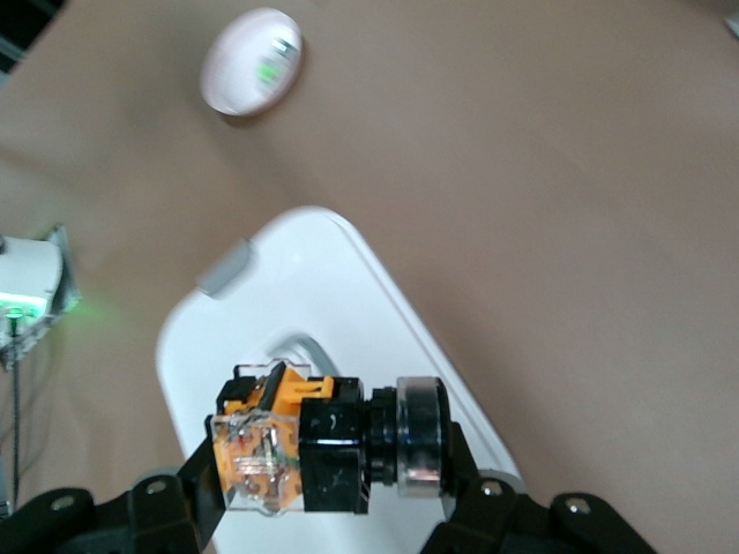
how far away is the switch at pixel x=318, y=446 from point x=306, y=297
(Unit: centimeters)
Around 26.8 cm, point to point.

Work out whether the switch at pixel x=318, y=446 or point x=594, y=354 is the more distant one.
The farther one is point x=594, y=354.

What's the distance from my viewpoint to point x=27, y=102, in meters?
1.046 m from the camera.

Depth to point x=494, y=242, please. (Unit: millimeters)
478 mm.

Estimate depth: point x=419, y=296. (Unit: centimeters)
Roughly 49.8 cm from the viewpoint.

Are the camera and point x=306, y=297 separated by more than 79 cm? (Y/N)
N

